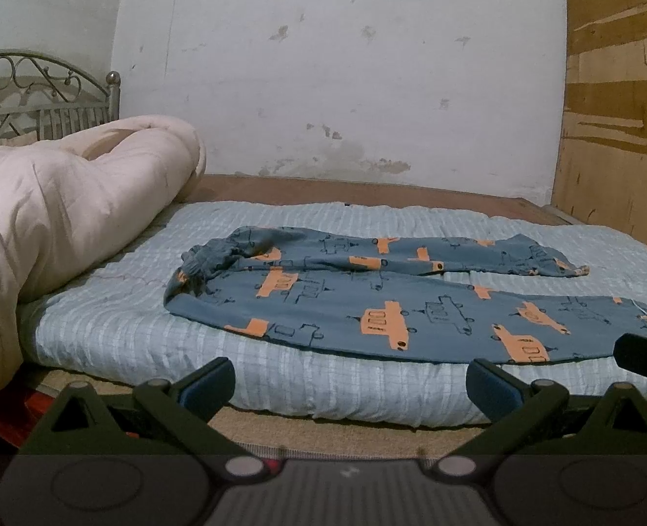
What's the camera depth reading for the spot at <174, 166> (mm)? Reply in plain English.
The camera is separated from the spot at <174, 166> by 789mm.

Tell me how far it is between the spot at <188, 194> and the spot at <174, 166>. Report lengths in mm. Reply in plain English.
The distance from the spot at <188, 194> to the spot at <174, 166> is 227mm.

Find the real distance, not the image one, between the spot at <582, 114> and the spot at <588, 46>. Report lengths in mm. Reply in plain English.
In the real scene, the spot at <582, 114> and the spot at <588, 46> are separated by 339mm, point to point.

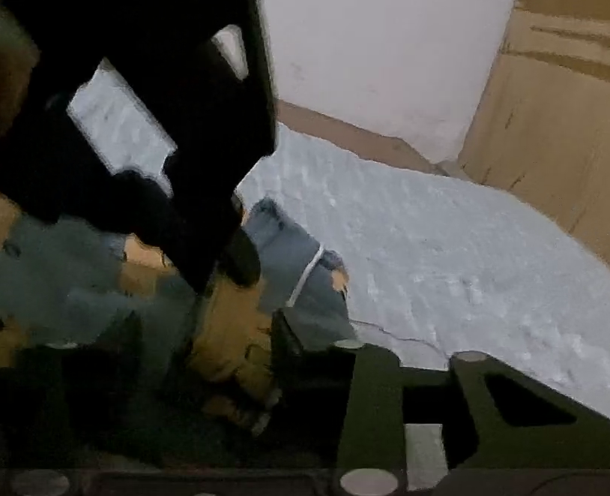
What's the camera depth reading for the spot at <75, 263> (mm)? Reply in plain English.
The camera is separated from the spot at <75, 263> by 210mm.

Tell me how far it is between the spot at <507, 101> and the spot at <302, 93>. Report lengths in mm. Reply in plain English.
The distance from the spot at <507, 101> to the spot at <302, 93> is 560mm.

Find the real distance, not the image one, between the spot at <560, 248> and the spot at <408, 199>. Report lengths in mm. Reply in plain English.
In the real scene, the spot at <560, 248> and the spot at <408, 199> are separated by 206mm, point to point.

